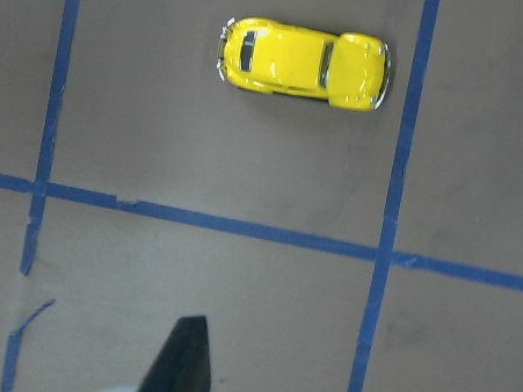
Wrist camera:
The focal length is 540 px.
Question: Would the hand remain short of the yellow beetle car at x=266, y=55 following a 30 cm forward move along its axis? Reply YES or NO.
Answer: NO.

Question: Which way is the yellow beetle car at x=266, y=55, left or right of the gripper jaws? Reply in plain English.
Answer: The yellow beetle car at x=266, y=55 is positioned to the gripper's left.

